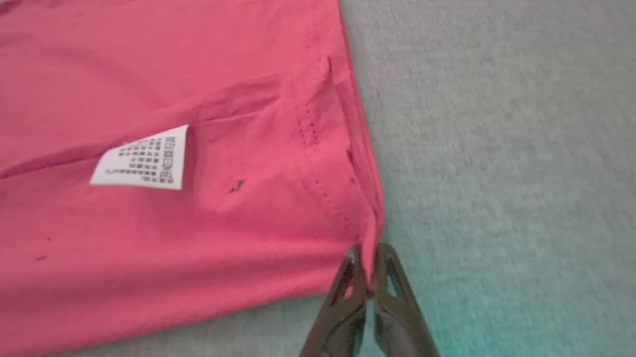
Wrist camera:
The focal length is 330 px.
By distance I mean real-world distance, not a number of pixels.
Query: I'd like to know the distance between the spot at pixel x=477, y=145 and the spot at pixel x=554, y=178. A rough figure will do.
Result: Looks like 3 centimeters.
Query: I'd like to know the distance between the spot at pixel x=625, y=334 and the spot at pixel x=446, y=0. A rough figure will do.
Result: Looks like 18 centimeters.
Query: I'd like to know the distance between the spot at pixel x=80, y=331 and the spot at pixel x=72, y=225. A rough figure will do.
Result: Looks like 4 centimeters.
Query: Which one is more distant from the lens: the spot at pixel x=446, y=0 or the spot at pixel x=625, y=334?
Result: The spot at pixel x=446, y=0 is further away.
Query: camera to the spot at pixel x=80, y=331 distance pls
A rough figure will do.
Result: Estimated at 12 centimeters.
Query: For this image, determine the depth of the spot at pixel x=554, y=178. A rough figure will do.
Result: 12 centimeters or so.
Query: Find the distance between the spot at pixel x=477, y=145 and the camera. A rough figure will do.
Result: I'd estimate 13 centimeters.
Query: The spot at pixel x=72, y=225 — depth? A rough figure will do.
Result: 14 centimeters from the camera.
